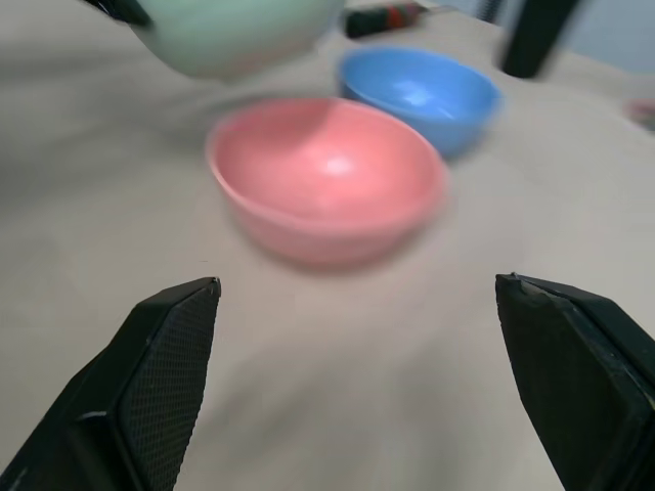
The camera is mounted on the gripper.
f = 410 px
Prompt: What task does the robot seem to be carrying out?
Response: It seems to be handling or arranging tableware on a table.

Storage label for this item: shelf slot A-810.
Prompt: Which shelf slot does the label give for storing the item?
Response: The label gives shelf slot A-810.

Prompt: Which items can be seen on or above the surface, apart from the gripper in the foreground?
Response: Pink bowl, blue bowl, pale green rounded object, dark objects

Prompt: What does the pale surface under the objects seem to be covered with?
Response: Light-coloured cloth

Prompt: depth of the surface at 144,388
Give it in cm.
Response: 6.2 centimetres.

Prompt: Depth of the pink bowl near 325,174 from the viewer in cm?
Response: 29.1 centimetres.

